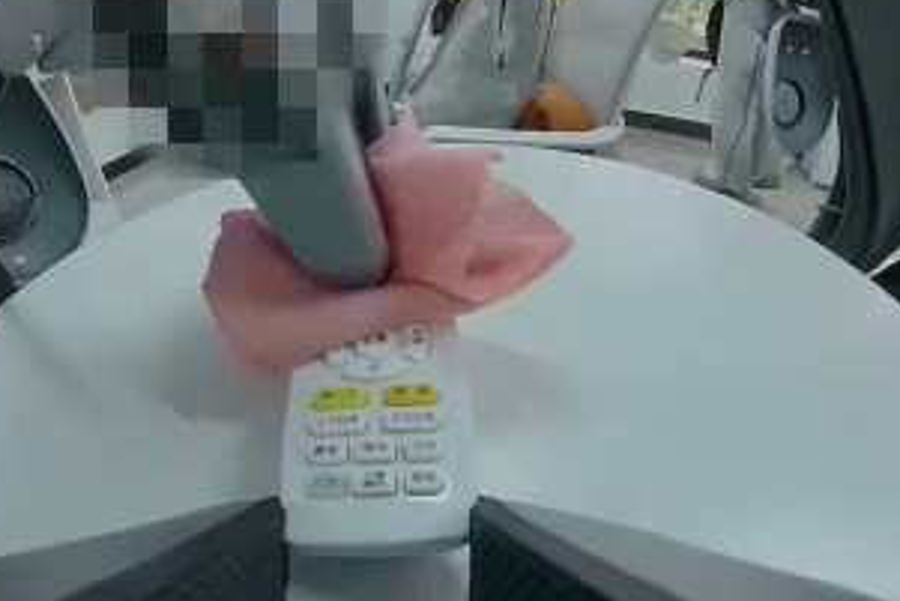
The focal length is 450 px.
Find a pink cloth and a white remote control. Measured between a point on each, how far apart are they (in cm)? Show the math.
Pink cloth: at (470, 243), depth ≈ 12.2 cm
White remote control: at (378, 435), depth ≈ 11.6 cm
Gap in the image plane ≈ 5.7 cm
Depth gap = 12.2 - 11.6 = 0.6 cm
Straight-line distance = sqrt(gap in the image plane^2 + depth gap^2) = sqrt(5.7^2 + 0.6^2) = 5.7 cm
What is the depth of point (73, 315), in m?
0.202
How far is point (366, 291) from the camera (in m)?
0.137
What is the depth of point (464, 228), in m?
0.121
